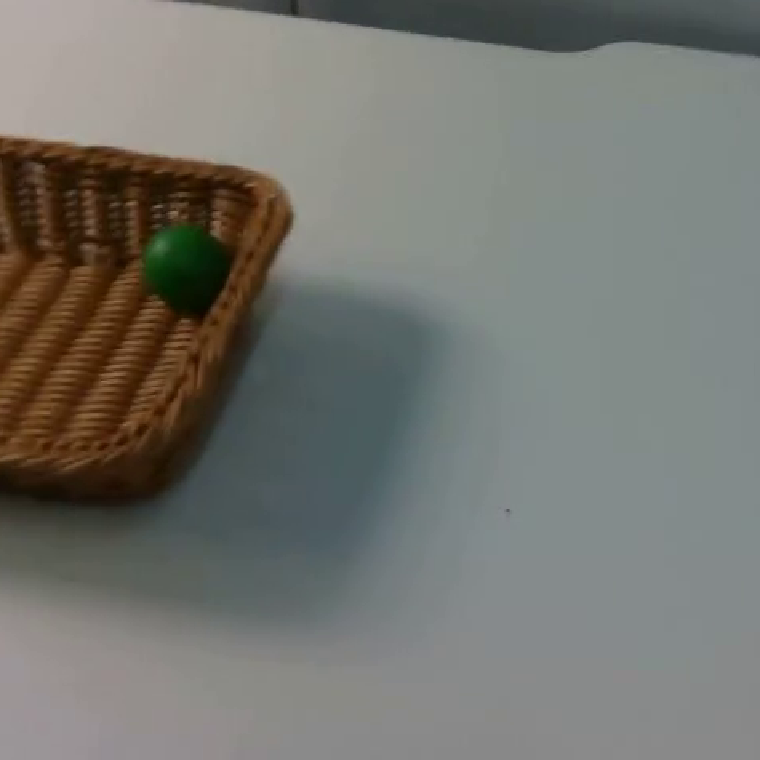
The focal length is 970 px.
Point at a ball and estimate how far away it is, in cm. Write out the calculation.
Position in the image: (184, 268)
Endpoints: (162, 298), (208, 233)
Size in pixels = √((208 - 162)² + (298 - 233)²) = 80 px
Physical size ≈ 4.1 cm
Distance = focal length · physical size / size in pixels = 970 · 4.1 / 80 = 49.7 cm
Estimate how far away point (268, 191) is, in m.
0.506
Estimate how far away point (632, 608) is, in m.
0.433
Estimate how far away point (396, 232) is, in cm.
59.1
